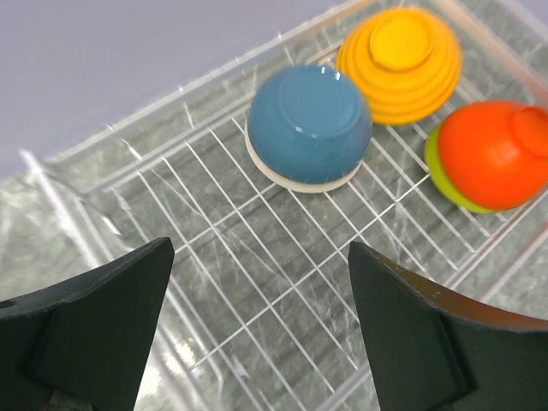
Query: Does reaching the bowl at pixel (309, 128) mean moving the hand left or right?
Result: right
Query: How much reach is still needed along the approach axis to get level with the bowl at pixel (309, 128)? Use inches.
Result: 5.6
